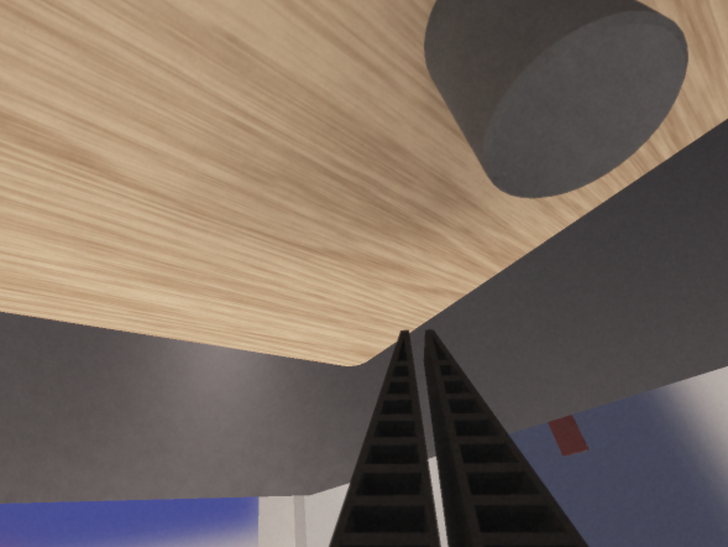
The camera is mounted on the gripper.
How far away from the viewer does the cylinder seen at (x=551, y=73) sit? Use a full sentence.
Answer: As far as I can tell, the cylinder seen at (x=551, y=73) is 0.055 metres from the camera.
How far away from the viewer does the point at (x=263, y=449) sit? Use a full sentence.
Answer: As far as I can tell, the point at (x=263, y=449) is 0.369 metres from the camera.
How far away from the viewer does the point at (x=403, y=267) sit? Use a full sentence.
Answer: As far as I can tell, the point at (x=403, y=267) is 0.162 metres from the camera.
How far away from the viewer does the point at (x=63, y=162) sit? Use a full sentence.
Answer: As far as I can tell, the point at (x=63, y=162) is 0.099 metres from the camera.
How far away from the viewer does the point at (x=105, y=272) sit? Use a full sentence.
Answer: As far as I can tell, the point at (x=105, y=272) is 0.135 metres from the camera.
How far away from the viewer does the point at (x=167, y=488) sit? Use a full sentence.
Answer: As far as I can tell, the point at (x=167, y=488) is 0.434 metres from the camera.
